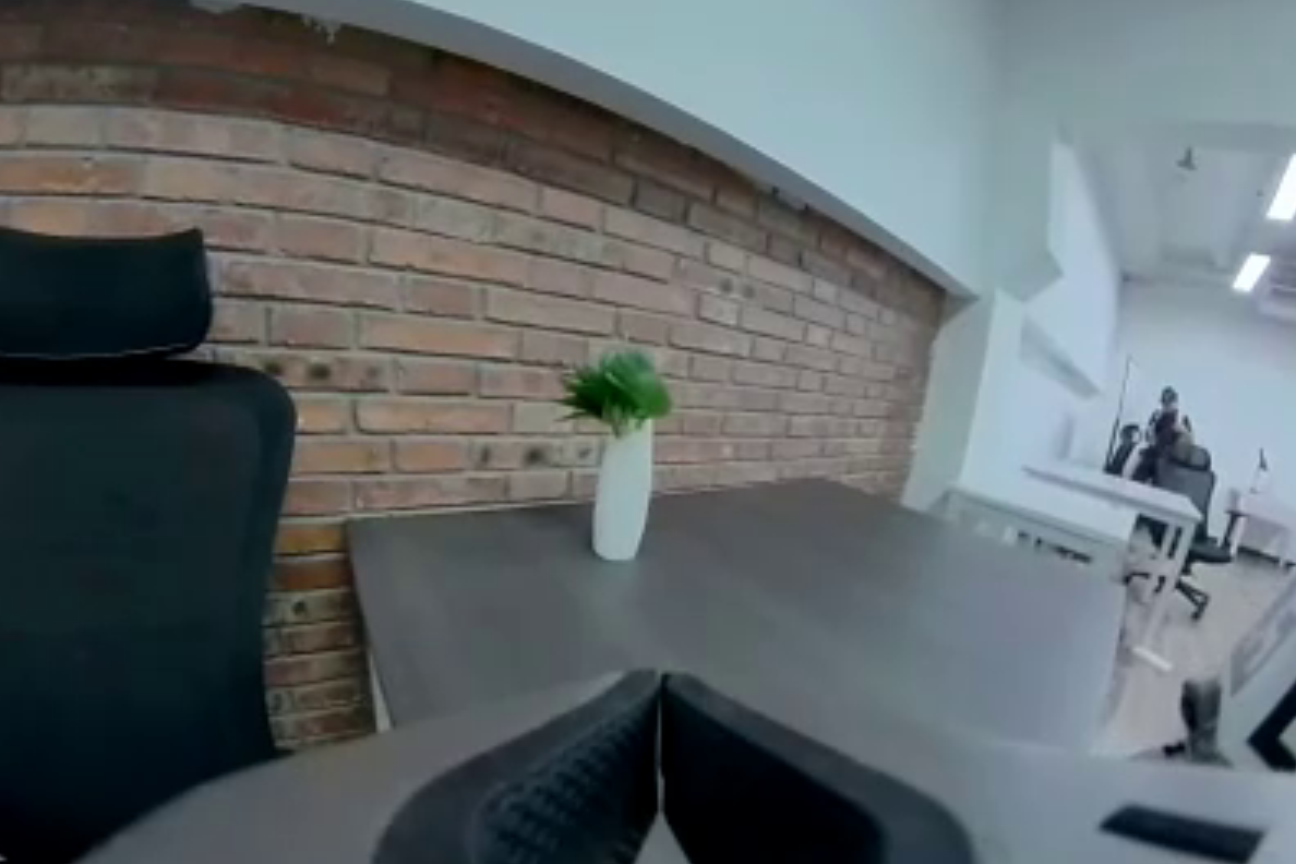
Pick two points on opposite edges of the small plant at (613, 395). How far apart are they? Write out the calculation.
Physical size ≈ 12.9 cm
Edge pixels: (571, 415), (660, 374)
Apparent size = √((660 − 571)² + (415 − 374)²) = 98 px
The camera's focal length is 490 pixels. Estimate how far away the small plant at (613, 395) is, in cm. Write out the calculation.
Distance from the camera = focal length × physical size ÷ apparent size = 490 × 12.9 ÷ 98 = 64.5 cm
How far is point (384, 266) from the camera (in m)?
0.620
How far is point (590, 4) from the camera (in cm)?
56.2
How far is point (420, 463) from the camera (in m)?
0.712
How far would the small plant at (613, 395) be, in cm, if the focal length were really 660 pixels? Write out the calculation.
Distance from the camera = focal length × physical size ÷ apparent size = 660 × 12.9 ÷ 98 = 86.9 cm
